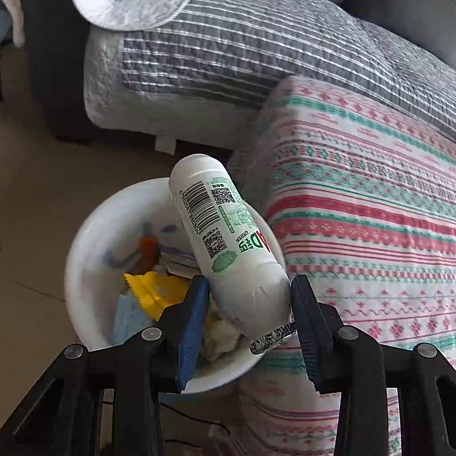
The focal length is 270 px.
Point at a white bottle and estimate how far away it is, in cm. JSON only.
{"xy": [248, 281], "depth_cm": 11.0}
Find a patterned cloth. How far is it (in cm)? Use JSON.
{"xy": [372, 204], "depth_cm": 27.6}
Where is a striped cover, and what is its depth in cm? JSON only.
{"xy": [248, 32], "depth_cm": 35.3}
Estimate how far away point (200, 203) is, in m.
0.121
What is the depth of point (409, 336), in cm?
20.5
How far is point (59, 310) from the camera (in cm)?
39.4
